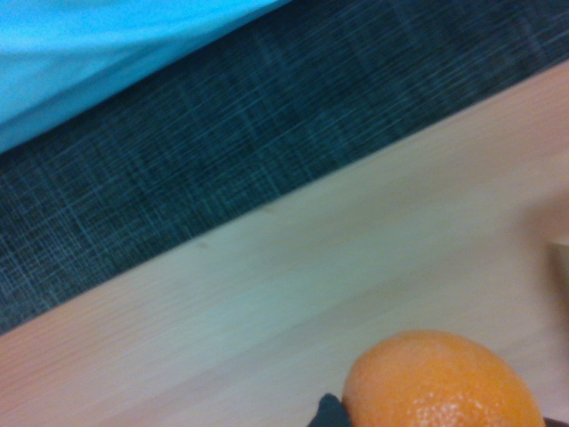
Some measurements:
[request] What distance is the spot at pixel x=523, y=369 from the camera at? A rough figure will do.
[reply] About 0.27 meters.
